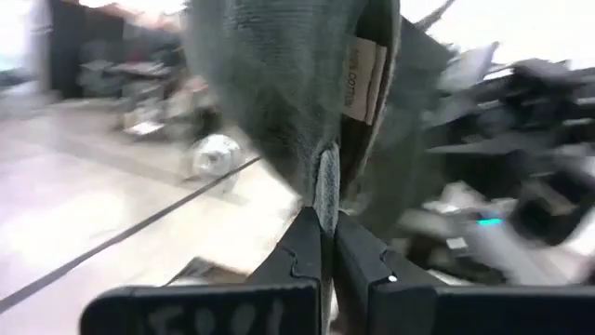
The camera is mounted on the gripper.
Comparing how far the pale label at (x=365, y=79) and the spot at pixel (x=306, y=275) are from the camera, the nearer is the spot at pixel (x=306, y=275).
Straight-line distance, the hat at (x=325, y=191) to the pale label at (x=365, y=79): 4 centimetres.
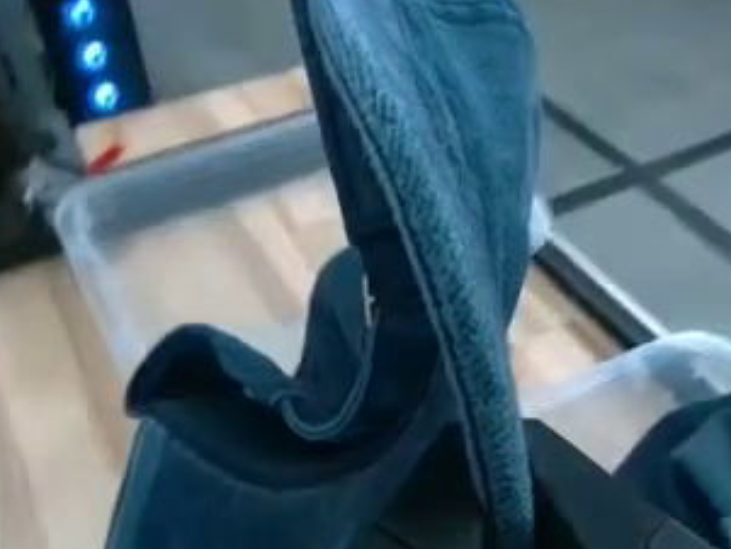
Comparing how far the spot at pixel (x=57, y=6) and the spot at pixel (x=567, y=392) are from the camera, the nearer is the spot at pixel (x=567, y=392).
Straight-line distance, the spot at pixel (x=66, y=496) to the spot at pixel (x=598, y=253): 164 centimetres.
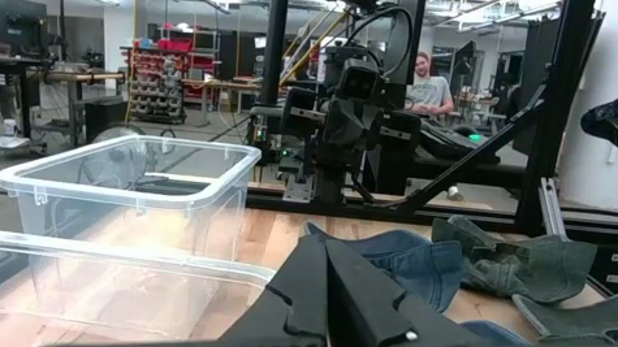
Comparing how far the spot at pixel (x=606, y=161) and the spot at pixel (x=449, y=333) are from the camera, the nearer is the spot at pixel (x=449, y=333).
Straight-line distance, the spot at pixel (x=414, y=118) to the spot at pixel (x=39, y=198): 47 centimetres.
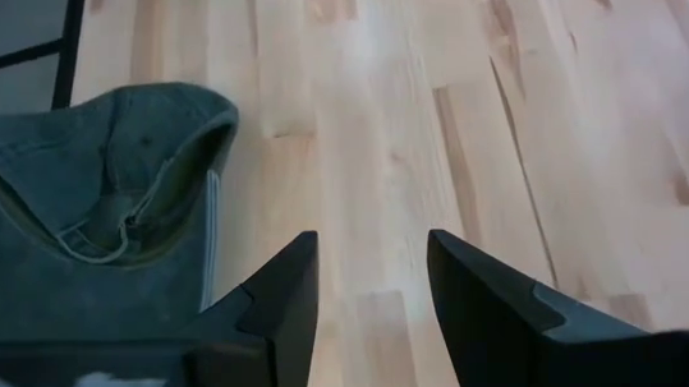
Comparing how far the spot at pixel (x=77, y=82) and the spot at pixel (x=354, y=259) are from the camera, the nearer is the spot at pixel (x=354, y=259).
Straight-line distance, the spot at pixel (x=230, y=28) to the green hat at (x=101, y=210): 18 centimetres.
